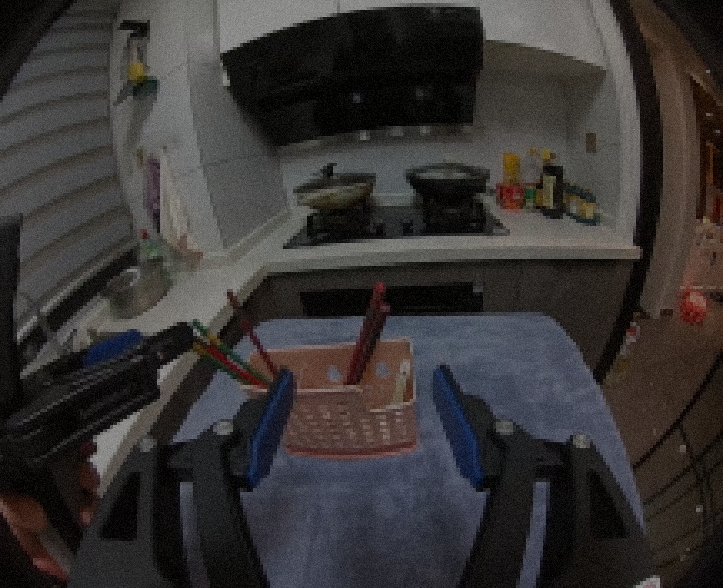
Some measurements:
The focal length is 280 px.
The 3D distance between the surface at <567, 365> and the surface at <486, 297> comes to 46.0 cm.
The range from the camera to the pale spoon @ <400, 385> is 31.3 cm.
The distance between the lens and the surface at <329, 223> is 103.5 cm.
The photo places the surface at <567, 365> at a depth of 37.7 cm.
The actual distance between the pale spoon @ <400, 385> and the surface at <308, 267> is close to 59.3 cm.
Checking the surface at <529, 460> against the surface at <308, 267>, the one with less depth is the surface at <529, 460>.
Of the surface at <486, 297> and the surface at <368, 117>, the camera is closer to the surface at <486, 297>.
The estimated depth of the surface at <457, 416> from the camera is 8.8 cm.
